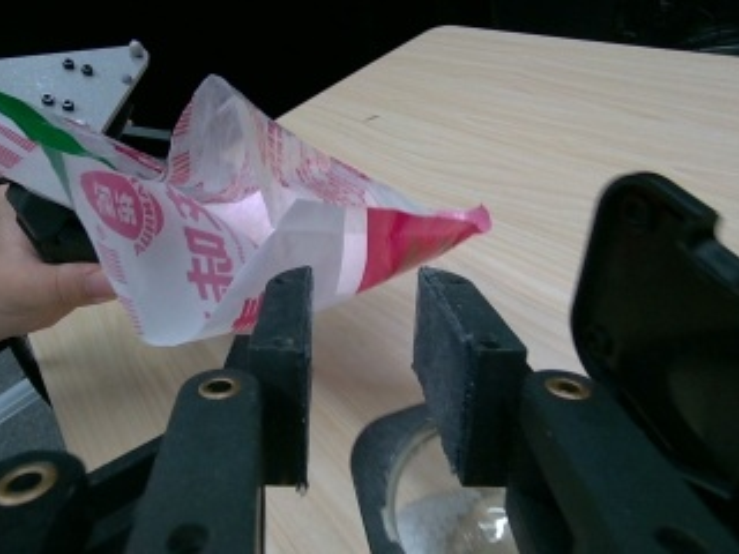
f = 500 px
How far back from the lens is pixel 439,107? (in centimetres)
50.7 centimetres.
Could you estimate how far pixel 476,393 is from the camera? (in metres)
0.078 metres.
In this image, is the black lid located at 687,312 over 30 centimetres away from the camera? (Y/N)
N.
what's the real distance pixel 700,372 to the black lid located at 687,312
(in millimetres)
15 millimetres.
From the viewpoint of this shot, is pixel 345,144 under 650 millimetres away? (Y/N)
Y.
